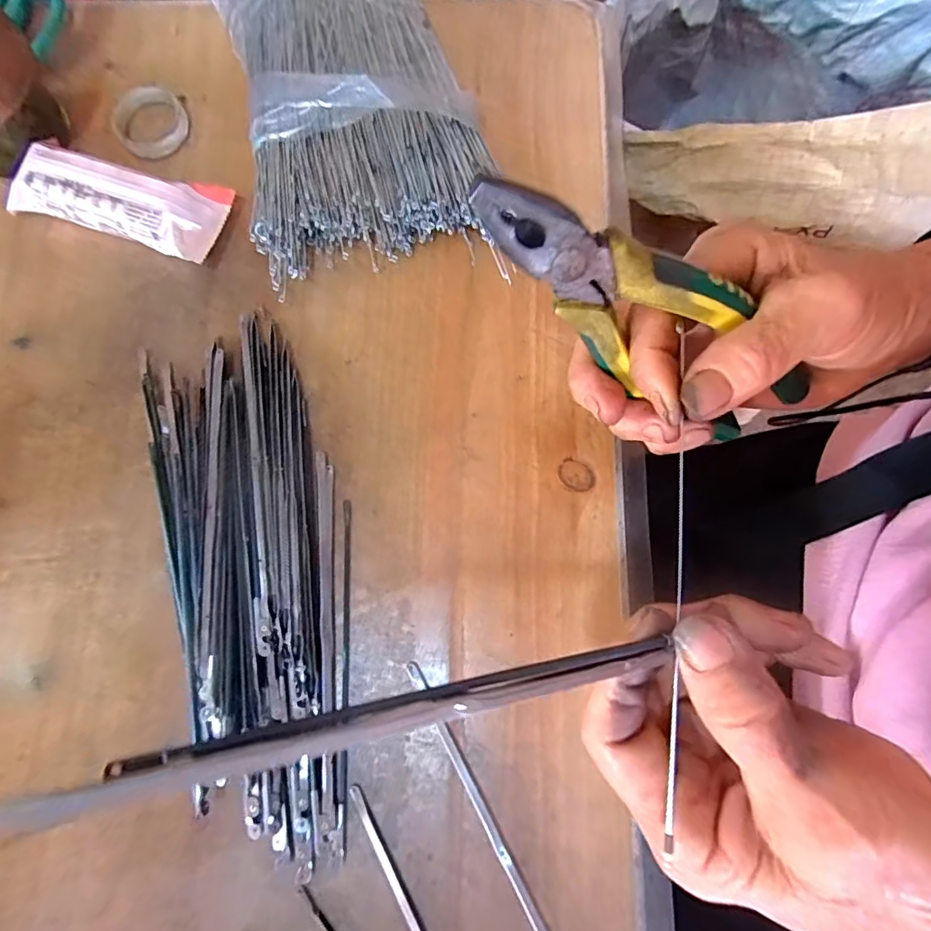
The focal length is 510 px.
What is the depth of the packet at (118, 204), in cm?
30.3
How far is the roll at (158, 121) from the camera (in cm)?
33.0
